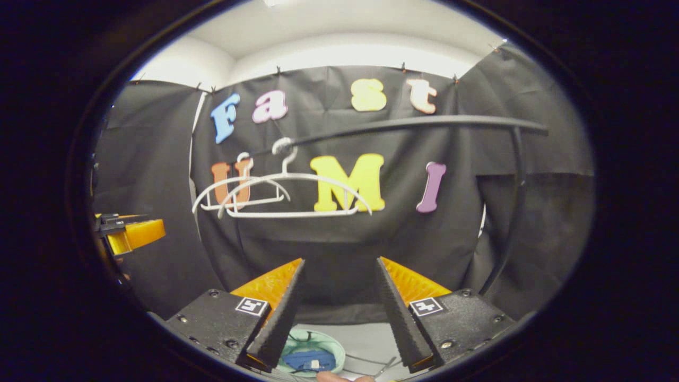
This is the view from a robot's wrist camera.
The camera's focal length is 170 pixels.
Operator: distance from camera to pixel (310, 71)? Use m.
Robot: Approx. 0.786 metres
Operator: What depth does the camera see pixel (245, 227) at? Use m.
Robot: Approx. 0.845 metres
Operator: Give me the range from the camera to pixel (257, 196). Use m.
Robot: Approx. 0.838 metres
Operator: What is the depth value of pixel (432, 214)? Use m.
Robot: Approx. 0.808 metres
Operator: what is distance of pixel (226, 120) to the camera
Use m.
Robot: Approx. 0.805 metres
Operator: Could you estimate how far pixel (325, 281) is from the camera? Use m.
Robot: Approx. 0.891 metres
Operator: Is it more than 1.8 metres from the camera to pixel (460, 254)?
Robot: No
